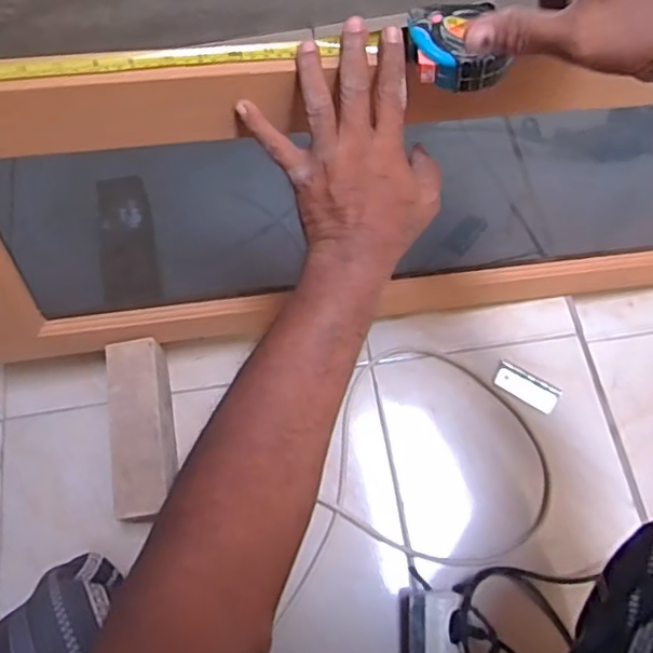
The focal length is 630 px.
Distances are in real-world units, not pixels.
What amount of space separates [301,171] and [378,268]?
0.312ft

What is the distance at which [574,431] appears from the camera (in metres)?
0.84

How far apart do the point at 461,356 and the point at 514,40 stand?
1.750 feet

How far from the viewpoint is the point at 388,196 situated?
1.513 feet

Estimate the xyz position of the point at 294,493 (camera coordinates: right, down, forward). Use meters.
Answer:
(-0.020, 0.097, 0.384)

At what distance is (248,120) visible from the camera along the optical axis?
47.1 cm

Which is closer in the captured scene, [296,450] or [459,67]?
[296,450]

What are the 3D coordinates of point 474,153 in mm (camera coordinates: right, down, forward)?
(250, -296, 1074)

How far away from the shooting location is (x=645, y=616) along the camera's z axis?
45.1cm

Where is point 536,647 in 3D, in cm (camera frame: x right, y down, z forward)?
(23.7, 36.1, 78.3)

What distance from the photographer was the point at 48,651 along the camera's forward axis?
1.332 feet

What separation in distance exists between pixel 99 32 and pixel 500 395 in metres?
0.73

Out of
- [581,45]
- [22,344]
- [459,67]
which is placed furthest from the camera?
[22,344]

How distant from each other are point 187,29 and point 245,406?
0.70m

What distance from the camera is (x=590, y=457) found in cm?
83.4

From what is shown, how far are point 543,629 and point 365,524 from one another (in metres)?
0.23

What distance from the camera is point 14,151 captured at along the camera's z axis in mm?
475

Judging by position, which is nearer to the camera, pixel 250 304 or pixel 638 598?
pixel 638 598

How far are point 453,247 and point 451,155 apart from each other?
0.828ft

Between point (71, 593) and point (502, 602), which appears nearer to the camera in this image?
point (71, 593)

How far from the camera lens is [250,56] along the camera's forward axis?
46.1cm

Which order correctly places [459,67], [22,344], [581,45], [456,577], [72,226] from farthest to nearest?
[72,226] > [456,577] > [22,344] > [459,67] > [581,45]

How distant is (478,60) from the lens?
429 mm
